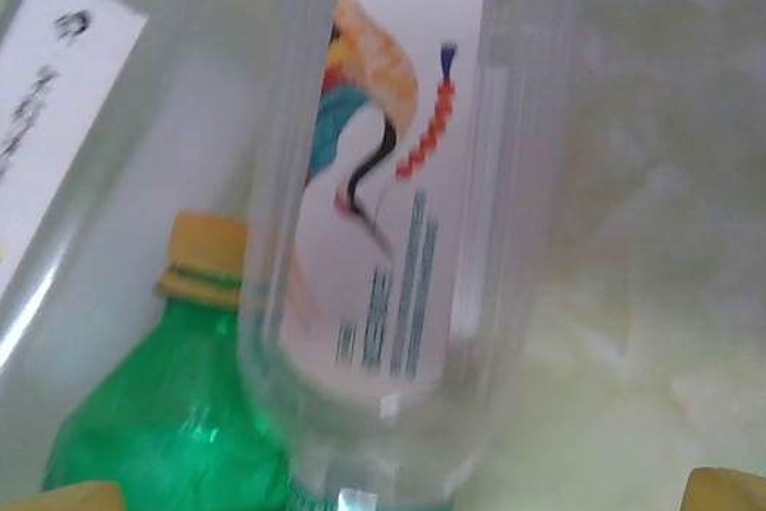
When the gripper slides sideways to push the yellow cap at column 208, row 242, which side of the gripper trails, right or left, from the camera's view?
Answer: Right.
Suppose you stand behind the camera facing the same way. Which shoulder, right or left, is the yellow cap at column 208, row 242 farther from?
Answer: Right.
